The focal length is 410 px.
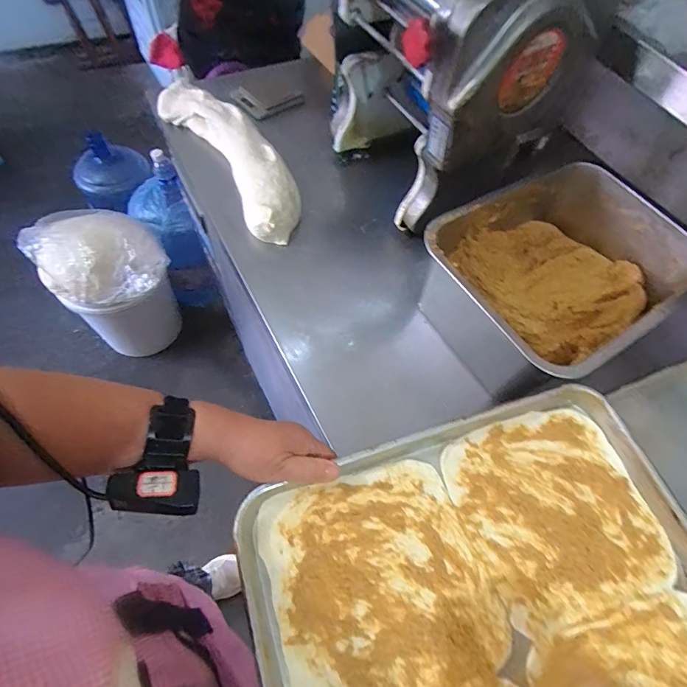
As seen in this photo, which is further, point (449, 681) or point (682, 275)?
point (682, 275)

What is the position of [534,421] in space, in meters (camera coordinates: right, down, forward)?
(0.207, 0.085, 0.448)

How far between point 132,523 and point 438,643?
1110 millimetres

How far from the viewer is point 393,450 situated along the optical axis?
0.411 metres

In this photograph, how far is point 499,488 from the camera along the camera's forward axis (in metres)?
0.411

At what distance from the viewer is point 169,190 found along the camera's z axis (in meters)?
1.279

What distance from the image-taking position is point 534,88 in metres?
0.527

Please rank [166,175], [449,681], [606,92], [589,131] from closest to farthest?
[449,681]
[606,92]
[589,131]
[166,175]

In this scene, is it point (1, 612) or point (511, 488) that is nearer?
point (1, 612)

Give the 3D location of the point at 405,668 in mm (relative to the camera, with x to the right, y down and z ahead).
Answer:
(51, 267, 339)

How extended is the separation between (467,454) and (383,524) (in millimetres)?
113

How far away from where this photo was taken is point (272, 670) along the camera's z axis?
31.6 cm

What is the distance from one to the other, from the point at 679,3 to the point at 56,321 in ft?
6.048

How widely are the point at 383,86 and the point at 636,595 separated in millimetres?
801

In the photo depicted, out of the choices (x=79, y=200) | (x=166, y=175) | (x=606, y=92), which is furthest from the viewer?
(x=79, y=200)

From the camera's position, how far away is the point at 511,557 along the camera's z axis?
15.11 inches

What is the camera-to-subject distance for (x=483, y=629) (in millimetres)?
359

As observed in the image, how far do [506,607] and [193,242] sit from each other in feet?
4.109

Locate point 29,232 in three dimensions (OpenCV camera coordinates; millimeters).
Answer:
(-796, -281, 1042)

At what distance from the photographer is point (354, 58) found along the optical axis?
2.233ft

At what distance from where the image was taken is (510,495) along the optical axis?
0.408 metres

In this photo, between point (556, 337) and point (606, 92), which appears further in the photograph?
point (606, 92)

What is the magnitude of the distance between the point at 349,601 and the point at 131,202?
1.380 meters
